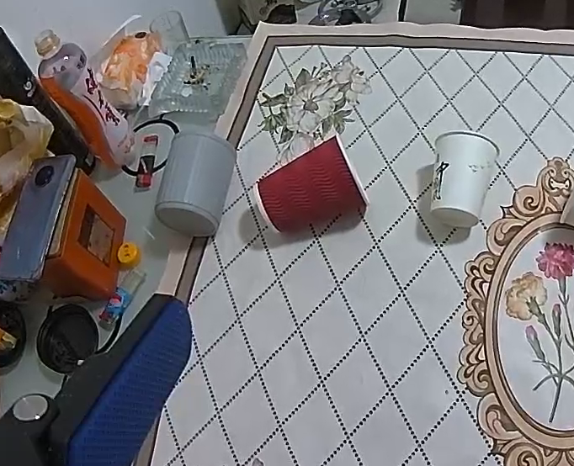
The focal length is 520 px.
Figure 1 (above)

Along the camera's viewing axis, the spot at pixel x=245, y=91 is 73 cm out.
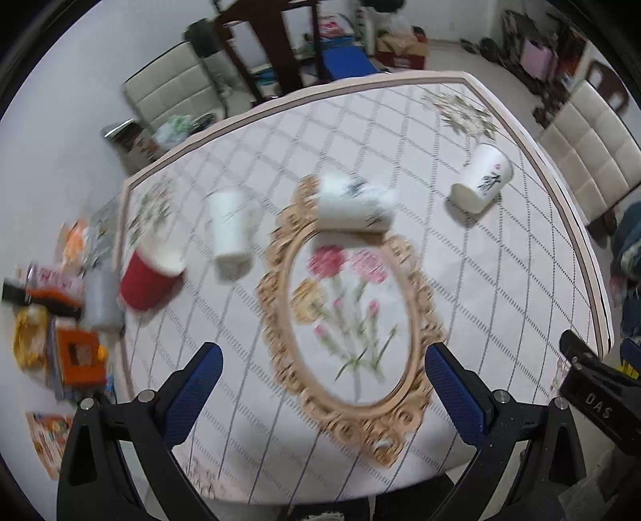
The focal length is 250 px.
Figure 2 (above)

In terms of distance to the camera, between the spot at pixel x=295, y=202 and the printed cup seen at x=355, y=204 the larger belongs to the spot at pixel x=295, y=202.
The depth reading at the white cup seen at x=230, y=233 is 29 cm.
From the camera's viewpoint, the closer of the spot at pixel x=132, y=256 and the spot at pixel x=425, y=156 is the spot at pixel x=132, y=256.
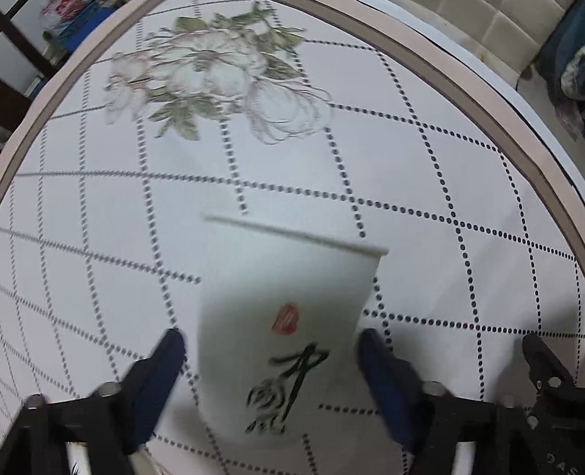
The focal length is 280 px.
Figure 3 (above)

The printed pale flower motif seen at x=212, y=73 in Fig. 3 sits 18 cm from the camera.
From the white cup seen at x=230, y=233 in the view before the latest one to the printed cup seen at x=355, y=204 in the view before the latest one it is 16 cm.
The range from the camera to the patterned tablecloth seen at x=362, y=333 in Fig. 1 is 53 cm.
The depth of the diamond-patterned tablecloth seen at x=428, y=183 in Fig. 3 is 16 cm.
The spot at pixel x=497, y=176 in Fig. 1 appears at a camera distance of 57 cm.
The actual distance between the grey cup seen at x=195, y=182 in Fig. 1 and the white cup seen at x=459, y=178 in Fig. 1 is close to 29 cm.
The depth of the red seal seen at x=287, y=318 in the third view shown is 16 cm.
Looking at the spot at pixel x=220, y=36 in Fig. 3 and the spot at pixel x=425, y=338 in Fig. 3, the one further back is the spot at pixel x=220, y=36 in Fig. 3.
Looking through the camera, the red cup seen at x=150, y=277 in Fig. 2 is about 29 cm away.
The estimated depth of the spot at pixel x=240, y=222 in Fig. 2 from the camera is 30 cm.
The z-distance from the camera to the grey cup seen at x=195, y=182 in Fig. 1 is 59 cm.
